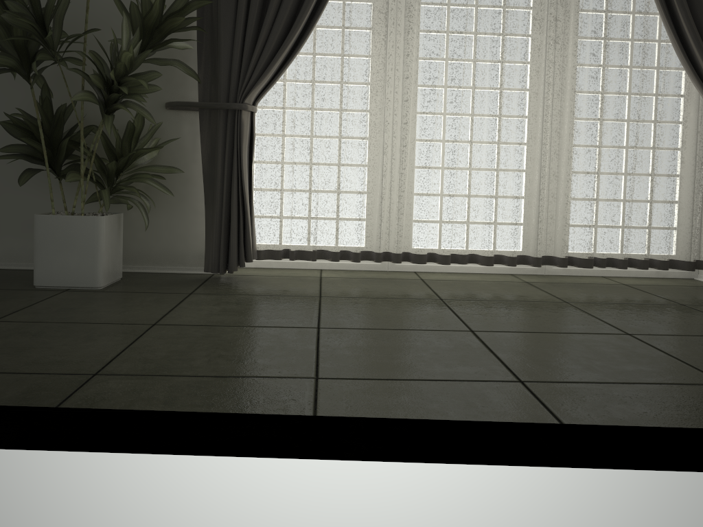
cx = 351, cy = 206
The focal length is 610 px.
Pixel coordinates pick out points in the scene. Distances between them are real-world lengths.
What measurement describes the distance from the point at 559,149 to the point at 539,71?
1.53 feet

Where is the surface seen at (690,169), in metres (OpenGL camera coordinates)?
(1.98, 0.21, -3.54)

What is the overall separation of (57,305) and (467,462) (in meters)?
1.88

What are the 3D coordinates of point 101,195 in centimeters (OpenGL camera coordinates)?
(-122, 5, -295)

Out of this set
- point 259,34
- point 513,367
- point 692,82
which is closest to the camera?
point 513,367

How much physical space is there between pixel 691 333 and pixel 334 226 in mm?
1817

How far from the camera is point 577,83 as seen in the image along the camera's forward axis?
3.45 metres

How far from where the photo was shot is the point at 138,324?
2254 mm

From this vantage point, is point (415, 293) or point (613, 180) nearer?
point (415, 293)

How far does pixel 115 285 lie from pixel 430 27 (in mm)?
2182

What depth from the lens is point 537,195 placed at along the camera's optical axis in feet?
11.5

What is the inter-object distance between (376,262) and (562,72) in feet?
5.08

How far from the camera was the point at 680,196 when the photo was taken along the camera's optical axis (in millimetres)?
3585

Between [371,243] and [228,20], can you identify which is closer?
[228,20]

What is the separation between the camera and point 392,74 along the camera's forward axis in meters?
3.43

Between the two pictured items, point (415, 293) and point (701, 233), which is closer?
point (415, 293)

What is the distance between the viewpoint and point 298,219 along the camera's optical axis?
3.47 m

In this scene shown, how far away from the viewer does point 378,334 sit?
7.29 ft

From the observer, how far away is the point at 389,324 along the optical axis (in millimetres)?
2388

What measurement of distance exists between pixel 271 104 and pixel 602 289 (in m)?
2.12

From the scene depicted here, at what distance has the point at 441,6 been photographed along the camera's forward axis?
3.42 meters

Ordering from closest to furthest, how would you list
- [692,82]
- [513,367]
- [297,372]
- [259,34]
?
[297,372] → [513,367] → [259,34] → [692,82]

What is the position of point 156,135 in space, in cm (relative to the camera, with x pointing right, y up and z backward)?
(-111, 40, -347)
